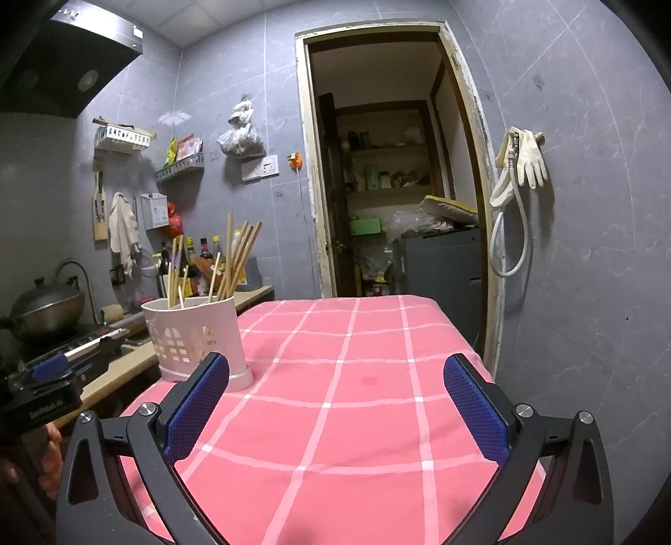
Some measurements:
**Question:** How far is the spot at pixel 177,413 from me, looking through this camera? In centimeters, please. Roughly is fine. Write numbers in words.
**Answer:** seven centimetres

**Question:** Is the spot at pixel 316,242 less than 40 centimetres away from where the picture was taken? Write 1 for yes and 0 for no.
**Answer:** 0

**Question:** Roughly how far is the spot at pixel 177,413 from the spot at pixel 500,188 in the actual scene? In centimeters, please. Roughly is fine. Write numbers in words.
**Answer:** one hundred two centimetres

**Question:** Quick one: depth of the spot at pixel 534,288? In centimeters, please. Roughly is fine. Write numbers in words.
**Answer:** seventy-seven centimetres

